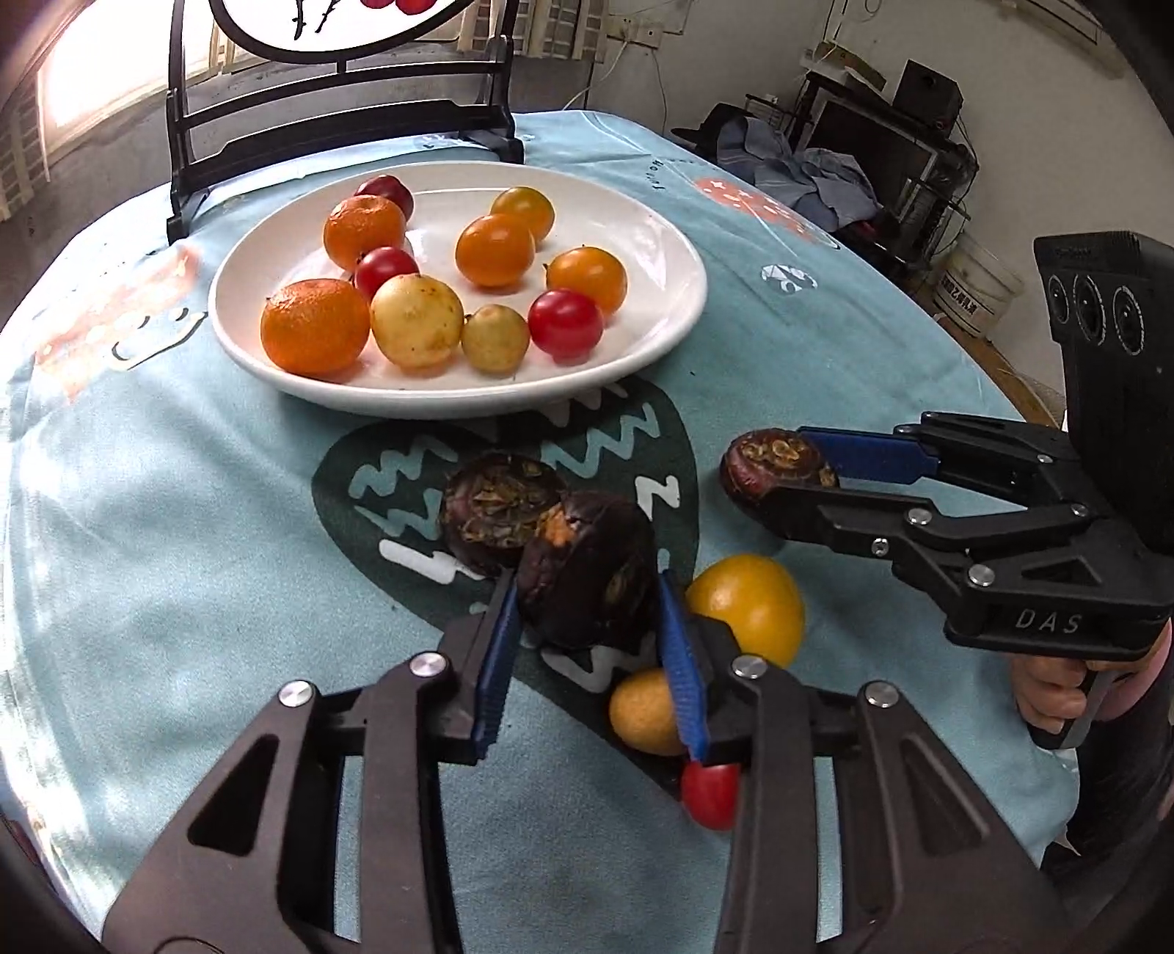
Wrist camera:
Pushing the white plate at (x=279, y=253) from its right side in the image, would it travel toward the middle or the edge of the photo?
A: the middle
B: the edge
B

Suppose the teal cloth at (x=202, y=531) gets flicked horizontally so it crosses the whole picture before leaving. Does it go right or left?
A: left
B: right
B

